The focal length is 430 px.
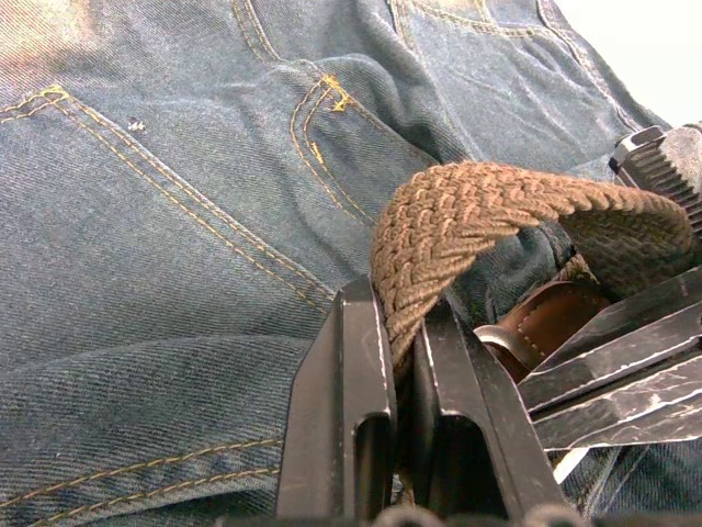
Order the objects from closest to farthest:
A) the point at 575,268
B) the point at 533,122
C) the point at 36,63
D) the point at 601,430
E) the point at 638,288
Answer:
the point at 601,430
the point at 638,288
the point at 575,268
the point at 36,63
the point at 533,122

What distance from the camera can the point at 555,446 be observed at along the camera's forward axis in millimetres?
87

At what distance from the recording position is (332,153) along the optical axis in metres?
0.19

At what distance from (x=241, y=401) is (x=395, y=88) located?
15.6 centimetres

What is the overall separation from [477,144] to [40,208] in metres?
0.19

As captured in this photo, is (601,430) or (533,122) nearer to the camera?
(601,430)

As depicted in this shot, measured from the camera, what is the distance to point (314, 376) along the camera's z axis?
6.4 cm

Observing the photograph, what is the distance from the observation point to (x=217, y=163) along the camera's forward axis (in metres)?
0.17

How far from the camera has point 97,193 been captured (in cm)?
15.0

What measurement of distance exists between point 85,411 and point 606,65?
0.36 metres

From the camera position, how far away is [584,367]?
8.8cm

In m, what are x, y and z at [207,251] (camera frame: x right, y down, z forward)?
(-0.051, -0.004, 0.152)

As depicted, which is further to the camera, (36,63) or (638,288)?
(36,63)

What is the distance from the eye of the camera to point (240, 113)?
0.595 feet

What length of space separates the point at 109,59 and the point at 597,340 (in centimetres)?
20.0

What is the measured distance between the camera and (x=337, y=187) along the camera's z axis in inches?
7.11

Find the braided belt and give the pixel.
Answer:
[482,214]

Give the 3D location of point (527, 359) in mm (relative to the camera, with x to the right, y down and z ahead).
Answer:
(44, 24, 108)
